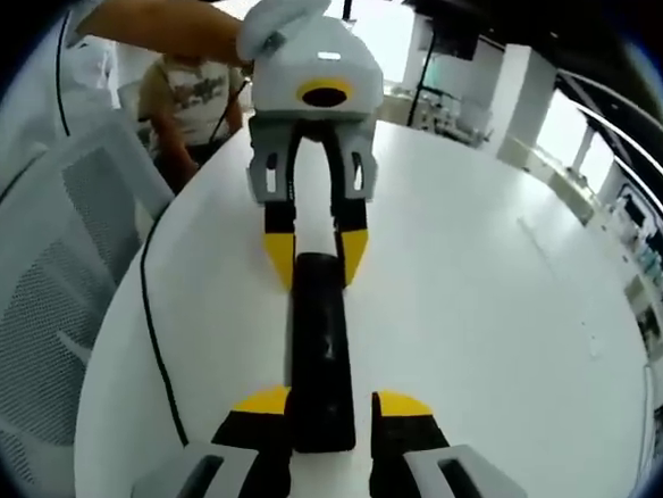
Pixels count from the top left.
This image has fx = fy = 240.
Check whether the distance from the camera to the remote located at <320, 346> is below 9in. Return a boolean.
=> True
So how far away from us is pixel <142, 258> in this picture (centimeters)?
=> 19.0cm
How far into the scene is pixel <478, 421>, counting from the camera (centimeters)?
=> 12.2cm
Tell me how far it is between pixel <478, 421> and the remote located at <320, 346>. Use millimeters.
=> 139mm
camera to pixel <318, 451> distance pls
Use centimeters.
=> 9.9cm
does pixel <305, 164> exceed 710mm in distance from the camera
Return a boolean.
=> False
